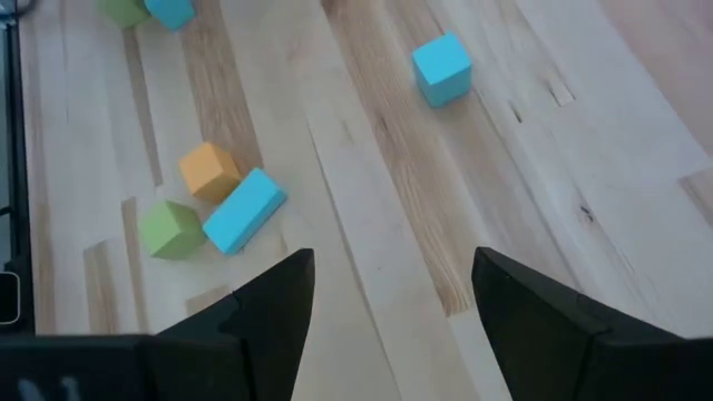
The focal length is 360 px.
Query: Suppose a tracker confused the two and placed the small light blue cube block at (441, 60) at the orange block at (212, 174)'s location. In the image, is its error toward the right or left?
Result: left
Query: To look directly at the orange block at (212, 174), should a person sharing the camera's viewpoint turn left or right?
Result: left
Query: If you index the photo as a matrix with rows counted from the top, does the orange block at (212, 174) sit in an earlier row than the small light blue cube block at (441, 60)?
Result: no
